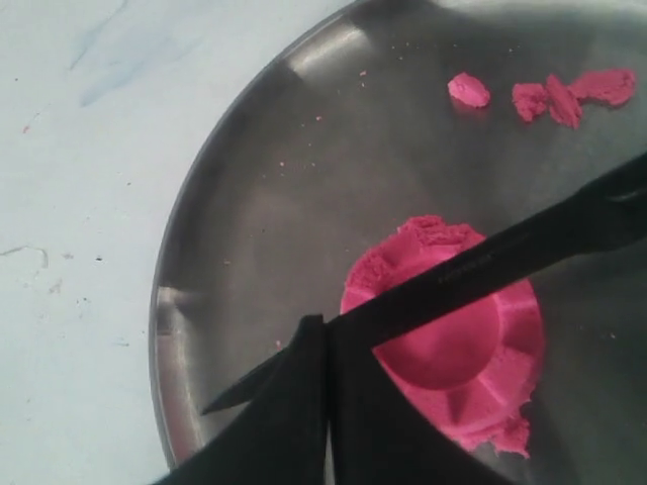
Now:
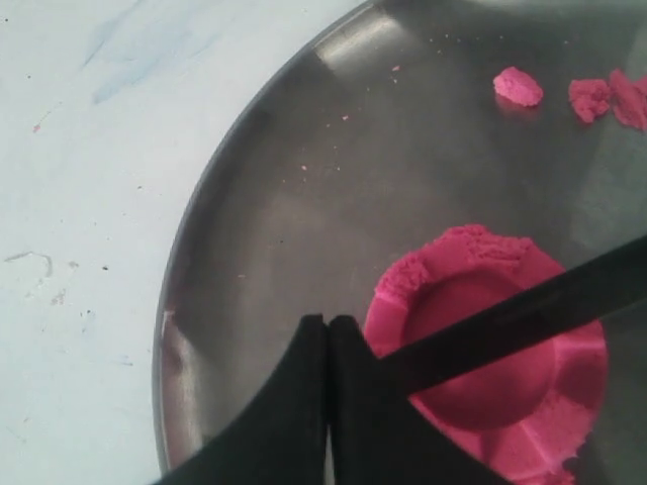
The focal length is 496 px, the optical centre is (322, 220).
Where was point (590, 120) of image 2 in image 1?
[530, 119]
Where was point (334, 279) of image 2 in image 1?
[311, 263]
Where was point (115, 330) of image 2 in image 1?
[111, 316]
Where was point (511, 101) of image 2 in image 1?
[463, 103]
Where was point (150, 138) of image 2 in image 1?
[137, 138]
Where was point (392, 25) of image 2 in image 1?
[359, 34]
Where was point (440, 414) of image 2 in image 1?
[401, 370]
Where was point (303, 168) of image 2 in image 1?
[281, 164]
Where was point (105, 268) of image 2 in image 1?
[99, 259]
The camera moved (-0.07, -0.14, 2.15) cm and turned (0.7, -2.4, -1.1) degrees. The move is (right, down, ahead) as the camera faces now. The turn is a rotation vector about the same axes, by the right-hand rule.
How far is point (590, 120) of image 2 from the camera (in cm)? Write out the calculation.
In image 1: (530, 119)
Lens distortion: small
Without the rotation = (530, 119) rotated by (-0.7, 2.4, 1.1) degrees = (556, 128)
Parallax in x = 556 − 590 = -34 px
Pixels from centre = 556 − 322 = 234 px
Depth = (focal length × move right − pixels from centre × move ahead) ÷ parallax = (496 × (-0.07) − 234 × 2.15) ÷ (-34) = (-34.72 − 503.1) ÷ (-34) = -537.82 ÷ (-34) = 15.8 cm
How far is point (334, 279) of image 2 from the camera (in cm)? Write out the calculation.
In image 1: (311, 263)
Lens distortion: small
Without the rotation = (311, 263) rotated by (-0.7, 2.4, 1.1) degrees = (331, 269)
Parallax in y = 269 − 279 = -10 px
Pixels from centre = 269 − 220 = 49 px
Depth = (focal length × move down − pixels from centre × move ahead) ÷ parallax = (496 × (-0.14) − 49 × 2.15) ÷ (-10) = (-69.44 − 105.35) ÷ (-10) = -174.79 ÷ (-10) = 17.5 cm
